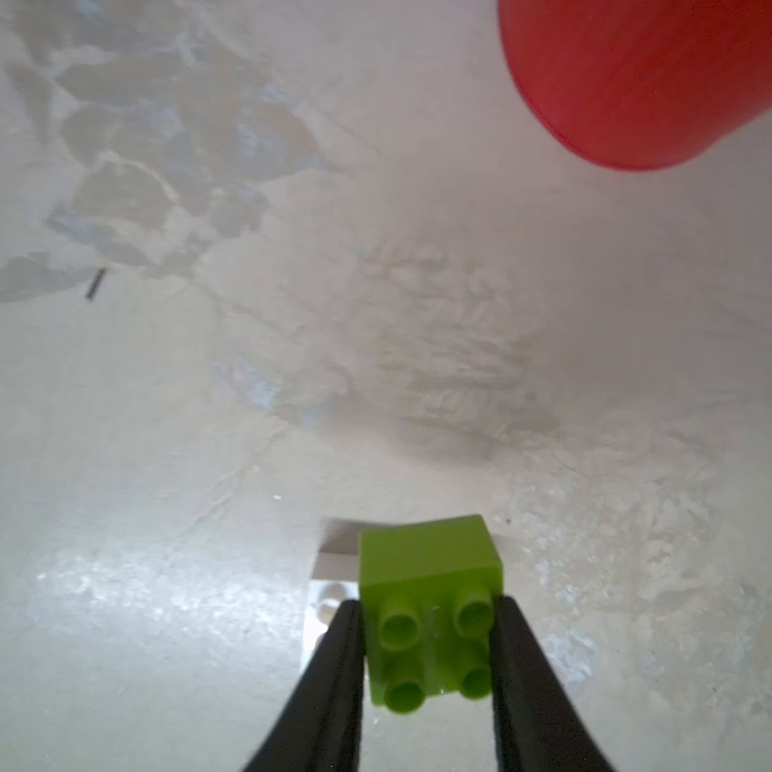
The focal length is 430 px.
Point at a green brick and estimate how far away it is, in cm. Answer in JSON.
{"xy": [430, 567], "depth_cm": 9.1}
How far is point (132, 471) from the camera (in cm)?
15.5
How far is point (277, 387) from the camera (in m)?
0.16
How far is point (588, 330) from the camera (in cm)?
17.1
